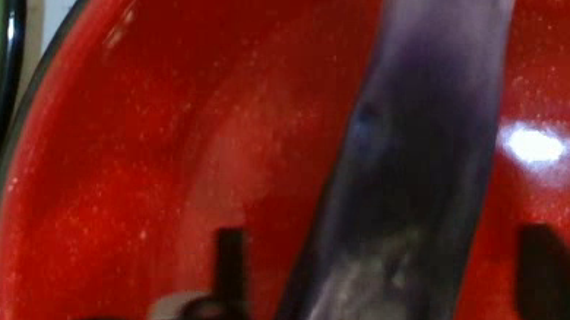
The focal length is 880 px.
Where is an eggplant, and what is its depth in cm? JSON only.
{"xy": [367, 307], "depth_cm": 18.5}
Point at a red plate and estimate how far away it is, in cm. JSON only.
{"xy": [195, 85], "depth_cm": 22.5}
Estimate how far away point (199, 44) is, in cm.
21.9
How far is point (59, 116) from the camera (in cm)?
20.2
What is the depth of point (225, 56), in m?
0.223
